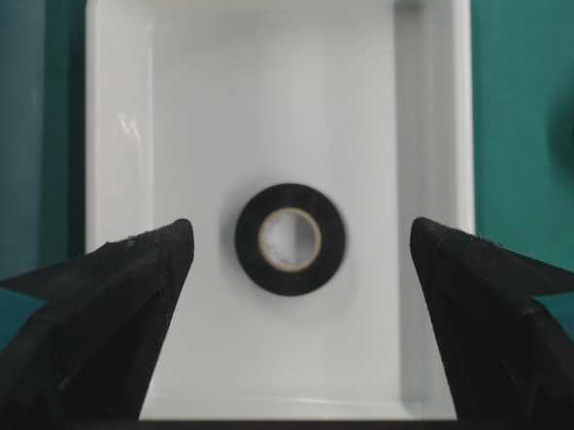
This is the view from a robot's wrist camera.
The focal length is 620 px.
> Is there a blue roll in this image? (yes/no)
No
> Point to the tape, then give the depth in m.
(290, 238), 0.38m
